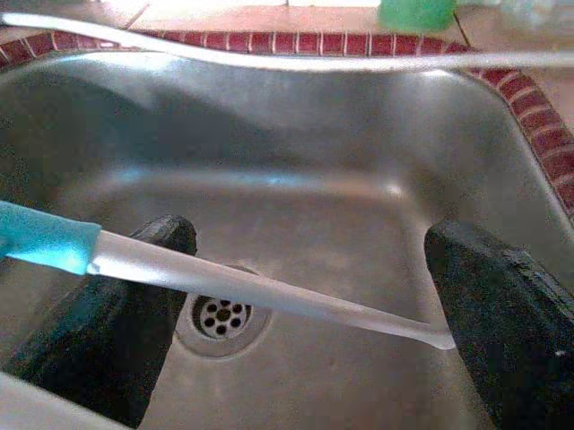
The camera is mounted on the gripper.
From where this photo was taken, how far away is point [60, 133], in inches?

Point [60, 133] sits about 13.1 in away.

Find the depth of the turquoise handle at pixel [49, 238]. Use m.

The depth is 0.063 m.

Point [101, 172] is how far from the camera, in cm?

Depth: 37.1 cm.

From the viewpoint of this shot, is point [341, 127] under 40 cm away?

yes

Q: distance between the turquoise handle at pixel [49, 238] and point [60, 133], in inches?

12.9 in

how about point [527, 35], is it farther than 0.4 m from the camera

no

